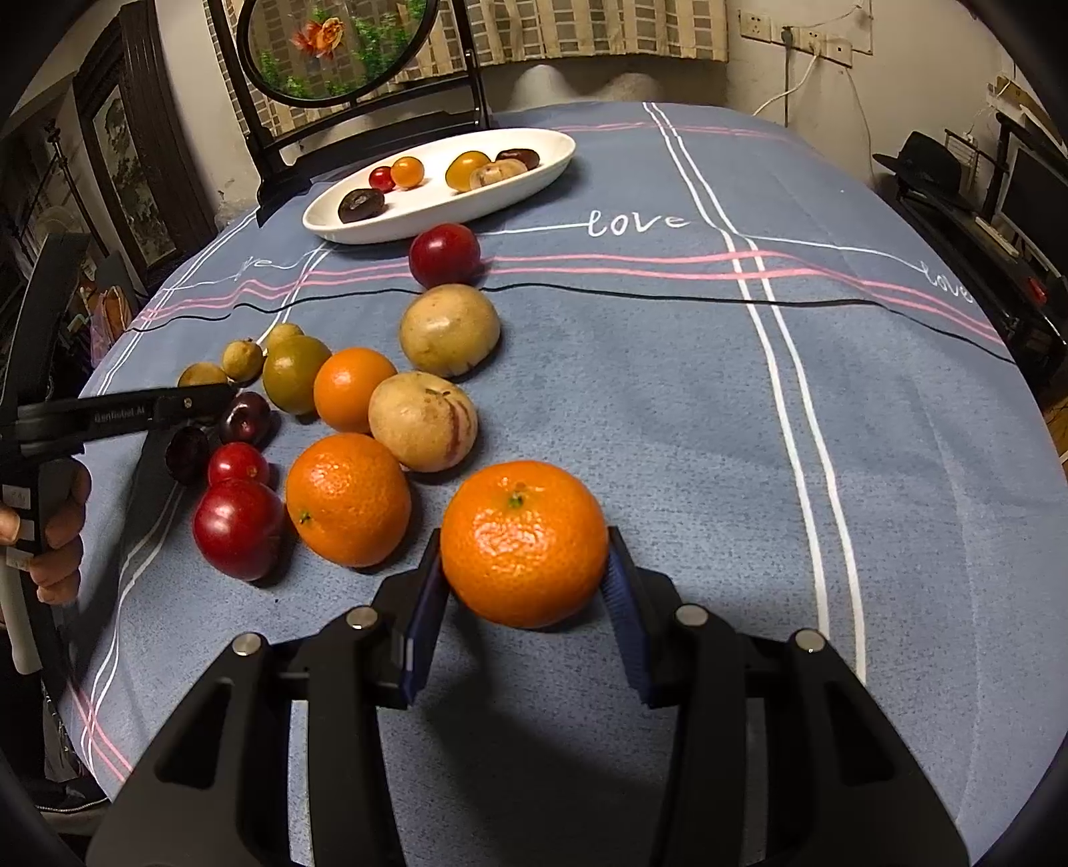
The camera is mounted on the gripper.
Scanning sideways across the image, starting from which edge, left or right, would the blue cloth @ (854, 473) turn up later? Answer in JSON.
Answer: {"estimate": "left"}
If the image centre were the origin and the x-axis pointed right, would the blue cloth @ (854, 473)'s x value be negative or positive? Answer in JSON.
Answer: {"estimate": "positive"}
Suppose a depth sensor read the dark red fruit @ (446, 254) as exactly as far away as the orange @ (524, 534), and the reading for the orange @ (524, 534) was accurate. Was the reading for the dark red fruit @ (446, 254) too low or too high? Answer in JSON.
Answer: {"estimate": "too low"}
